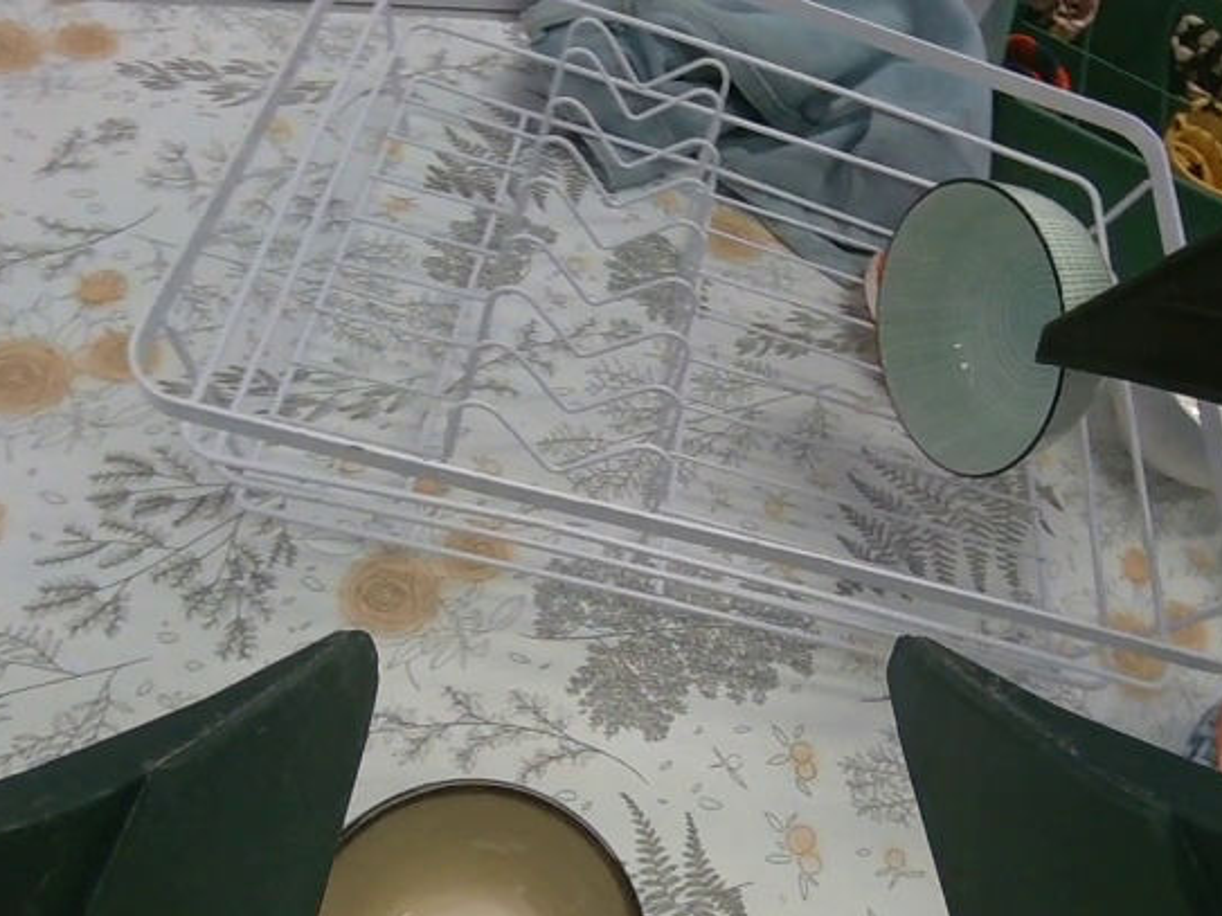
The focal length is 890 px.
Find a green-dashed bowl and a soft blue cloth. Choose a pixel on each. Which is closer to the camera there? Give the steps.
Green-dashed bowl: pixel (989, 259), depth ≈ 34.2 cm
Soft blue cloth: pixel (788, 106), depth ≈ 49.3 cm
Comparison: 34.2 < 49.3
Closer: green-dashed bowl
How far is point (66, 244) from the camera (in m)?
0.399
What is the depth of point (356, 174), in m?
0.459
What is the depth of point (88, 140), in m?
0.426
